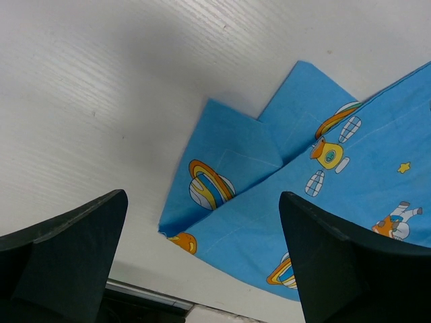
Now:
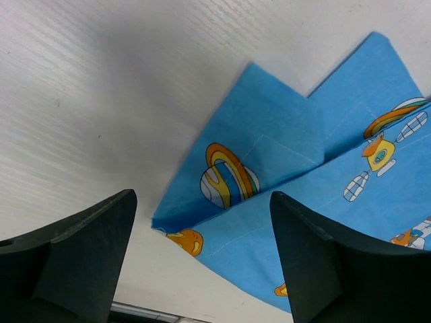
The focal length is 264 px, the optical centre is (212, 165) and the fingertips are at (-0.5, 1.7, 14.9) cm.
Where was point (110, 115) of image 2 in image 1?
[130, 121]
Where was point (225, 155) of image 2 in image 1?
[203, 168]
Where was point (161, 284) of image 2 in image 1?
[175, 272]
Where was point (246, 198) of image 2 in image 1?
[227, 200]
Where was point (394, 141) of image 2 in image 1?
[338, 142]
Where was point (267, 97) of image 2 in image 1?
[225, 121]
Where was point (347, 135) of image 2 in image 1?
[302, 139]
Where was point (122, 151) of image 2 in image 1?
[139, 150]
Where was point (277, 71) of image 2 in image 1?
[229, 101]
